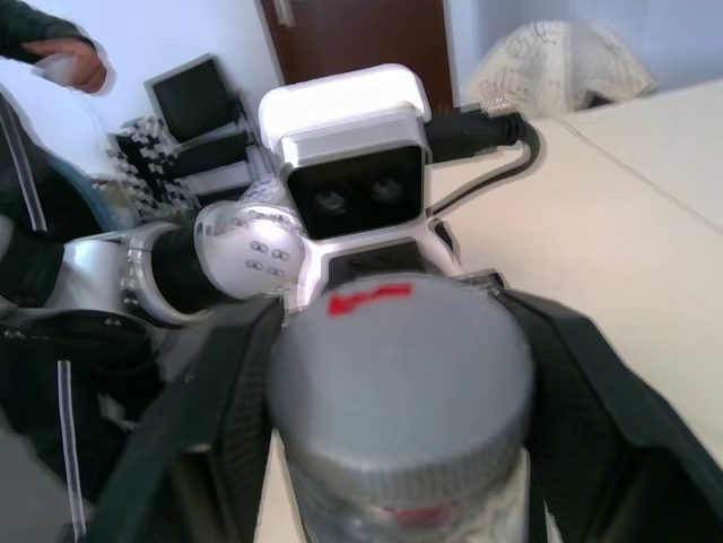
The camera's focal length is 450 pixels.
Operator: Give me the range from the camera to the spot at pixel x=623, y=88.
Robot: about 99.1 centimeters
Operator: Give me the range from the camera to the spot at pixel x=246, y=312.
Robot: about 8.2 centimeters
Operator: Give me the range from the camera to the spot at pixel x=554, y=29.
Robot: about 107.9 centimeters
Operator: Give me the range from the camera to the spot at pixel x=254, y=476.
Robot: about 7.1 centimeters
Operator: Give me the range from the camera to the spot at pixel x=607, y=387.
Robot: about 6.3 centimeters
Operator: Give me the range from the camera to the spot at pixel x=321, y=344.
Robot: about 8.1 centimeters
